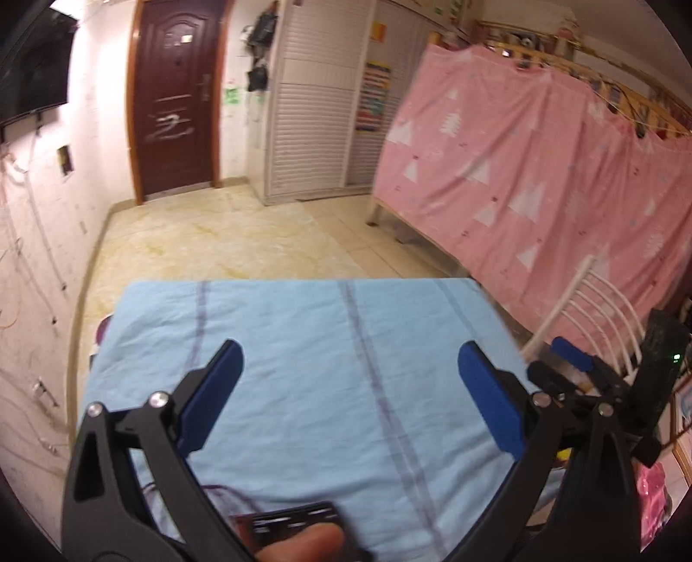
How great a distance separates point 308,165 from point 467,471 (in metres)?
2.31

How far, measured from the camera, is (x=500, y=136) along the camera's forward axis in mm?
1187

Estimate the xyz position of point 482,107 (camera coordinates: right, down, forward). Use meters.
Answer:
(0.783, -0.982, 1.214)

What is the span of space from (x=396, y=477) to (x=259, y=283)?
0.30 m

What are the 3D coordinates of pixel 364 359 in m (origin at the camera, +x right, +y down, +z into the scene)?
(0.017, 0.102, 0.304)

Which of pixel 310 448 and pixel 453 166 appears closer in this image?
pixel 310 448

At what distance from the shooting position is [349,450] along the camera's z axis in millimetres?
214

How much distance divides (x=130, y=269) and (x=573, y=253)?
102.46 inches

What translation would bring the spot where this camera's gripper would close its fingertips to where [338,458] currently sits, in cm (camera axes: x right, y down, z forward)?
(-1.1, 13.7, 7.5)

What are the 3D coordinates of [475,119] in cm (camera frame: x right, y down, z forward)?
(74.3, -91.5, 127.1)

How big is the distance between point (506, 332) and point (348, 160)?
229.1 cm

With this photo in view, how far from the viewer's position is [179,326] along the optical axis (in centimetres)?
28.1

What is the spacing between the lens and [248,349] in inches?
11.17

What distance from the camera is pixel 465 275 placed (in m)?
1.48

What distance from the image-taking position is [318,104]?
1.82 metres

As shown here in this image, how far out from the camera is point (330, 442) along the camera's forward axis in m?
0.22

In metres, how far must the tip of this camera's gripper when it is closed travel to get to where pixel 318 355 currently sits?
0.18

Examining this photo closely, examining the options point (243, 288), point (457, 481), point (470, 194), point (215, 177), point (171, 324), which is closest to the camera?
point (457, 481)

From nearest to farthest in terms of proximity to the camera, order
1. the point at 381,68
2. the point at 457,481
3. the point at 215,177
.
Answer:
the point at 457,481 → the point at 381,68 → the point at 215,177

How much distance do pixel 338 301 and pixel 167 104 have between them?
2.52 meters

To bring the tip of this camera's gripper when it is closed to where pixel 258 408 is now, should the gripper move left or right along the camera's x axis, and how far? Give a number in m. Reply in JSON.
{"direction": "left", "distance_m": 0.091}

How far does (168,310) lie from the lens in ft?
0.96

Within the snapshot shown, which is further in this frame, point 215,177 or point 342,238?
point 215,177

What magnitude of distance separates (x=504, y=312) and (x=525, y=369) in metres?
1.26

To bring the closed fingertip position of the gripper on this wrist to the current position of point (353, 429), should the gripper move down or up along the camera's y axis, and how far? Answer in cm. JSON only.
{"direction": "down", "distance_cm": 12.0}

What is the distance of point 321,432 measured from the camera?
0.739ft

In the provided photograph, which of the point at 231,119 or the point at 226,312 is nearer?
the point at 226,312
